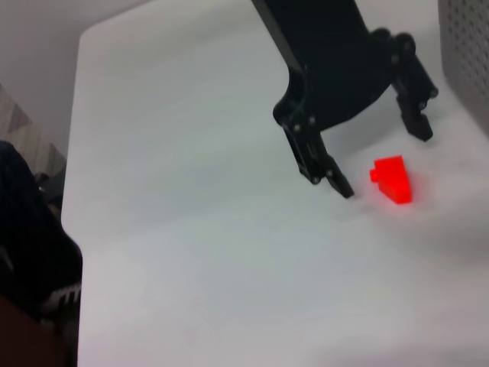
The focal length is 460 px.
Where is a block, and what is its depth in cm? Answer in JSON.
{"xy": [393, 180], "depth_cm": 31.0}
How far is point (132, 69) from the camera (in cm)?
56.0
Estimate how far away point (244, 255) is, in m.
0.325
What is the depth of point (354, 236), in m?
0.307
